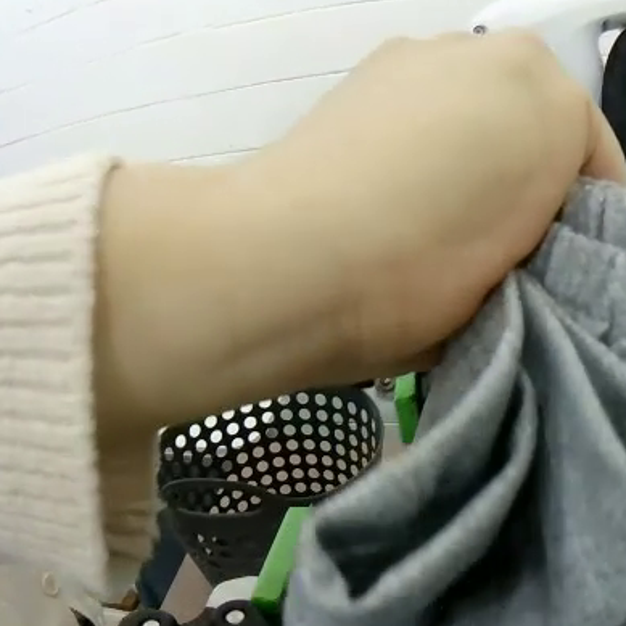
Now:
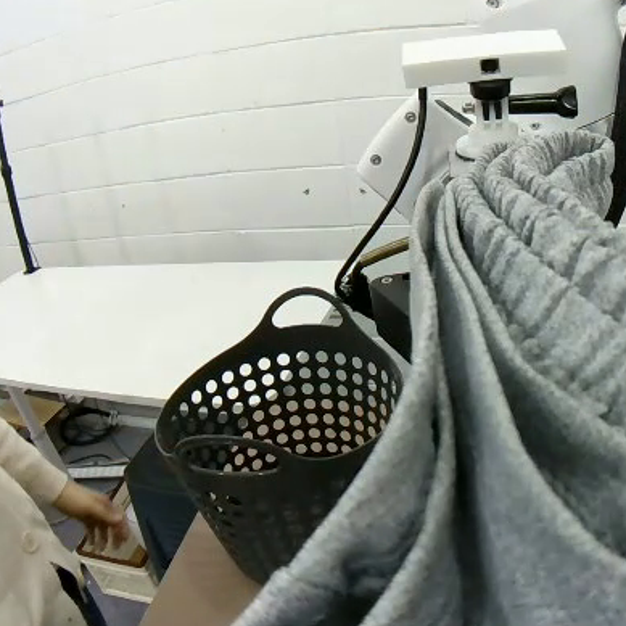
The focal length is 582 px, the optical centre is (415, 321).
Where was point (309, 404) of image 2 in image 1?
[292, 445]
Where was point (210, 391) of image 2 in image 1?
[193, 436]
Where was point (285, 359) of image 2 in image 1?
[267, 403]
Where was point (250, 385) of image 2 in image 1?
[233, 428]
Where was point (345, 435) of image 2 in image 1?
[328, 474]
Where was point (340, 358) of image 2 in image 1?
[320, 398]
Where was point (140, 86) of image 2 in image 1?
[119, 130]
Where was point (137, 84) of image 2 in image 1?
[115, 128]
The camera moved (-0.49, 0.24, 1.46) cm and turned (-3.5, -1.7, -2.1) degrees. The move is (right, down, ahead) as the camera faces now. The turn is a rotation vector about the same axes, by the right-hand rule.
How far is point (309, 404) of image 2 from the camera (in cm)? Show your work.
In image 1: (292, 445)
Lens distortion: small
With the camera's turn undone = (292, 445) rotated by (3.5, 1.7, 2.1) degrees = (307, 403)
Parallax in x = 307 - 309 = -2 px, too small to triangulate
Depth by eye ≈ 66.5 cm
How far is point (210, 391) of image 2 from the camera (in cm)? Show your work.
In image 1: (193, 436)
Lens distortion: too large to triangulate
Depth by eye ≈ 59.8 cm
